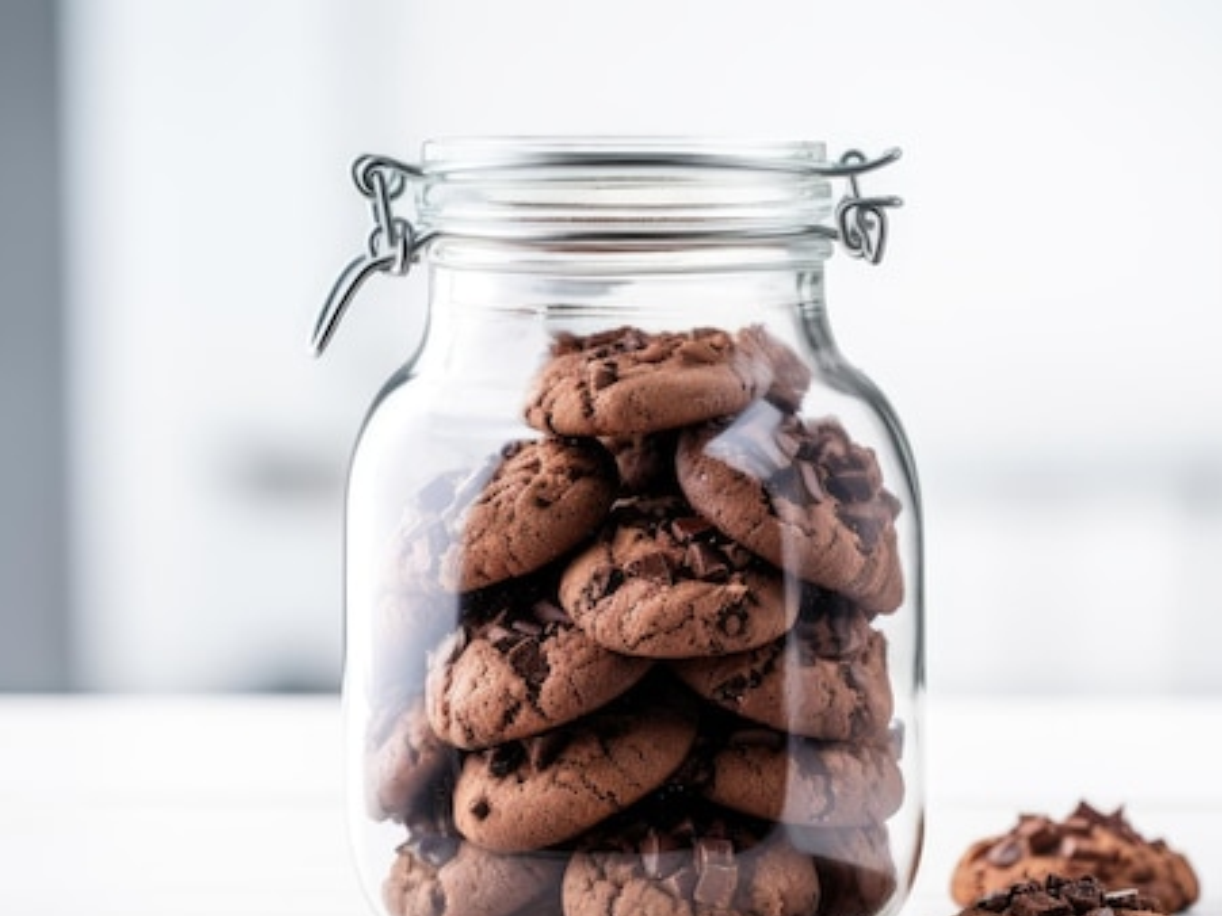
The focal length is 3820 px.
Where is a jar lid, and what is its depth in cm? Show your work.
Position in the image: (605, 201)
Edge pixels: (372, 212), (892, 196)
Size in pixels = √((892 − 372)² + (212 − 196)²) = 520 px
Physical size ≈ 11.4 cm
Distance = focal length × physical size / size in pixels = 3820 × 11.4 / 520 = 83.7 cm
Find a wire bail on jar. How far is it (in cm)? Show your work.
Position in the image: (413, 242)
Edge pixels: (369, 237), (895, 199)
Size in pixels = √((895 − 369)² + (237 − 199)²) = 527 px
Physical size ≈ 12.1 cm
Distance = focal length × physical size / size in pixels = 3820 × 12.1 / 527 = 87.7 cm
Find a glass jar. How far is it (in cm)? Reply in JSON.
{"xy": [632, 570], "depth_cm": 78.5}
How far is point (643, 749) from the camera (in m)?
0.786
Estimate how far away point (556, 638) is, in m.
0.789
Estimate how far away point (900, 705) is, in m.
0.851
